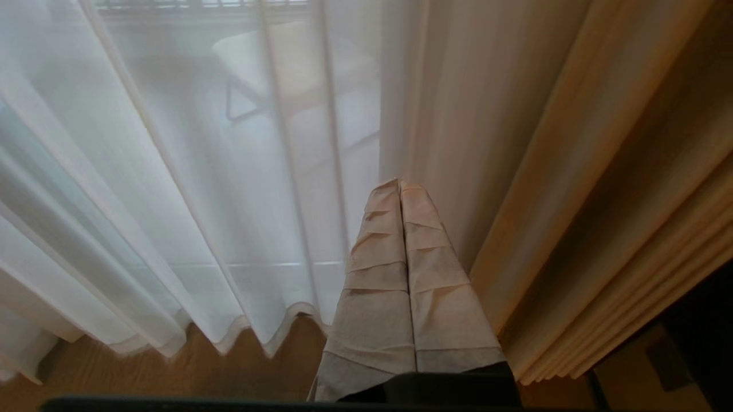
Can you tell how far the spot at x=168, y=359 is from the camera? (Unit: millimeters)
1102mm
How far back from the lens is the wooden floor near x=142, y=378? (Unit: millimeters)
1066mm
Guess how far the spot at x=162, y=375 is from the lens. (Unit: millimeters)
1073mm
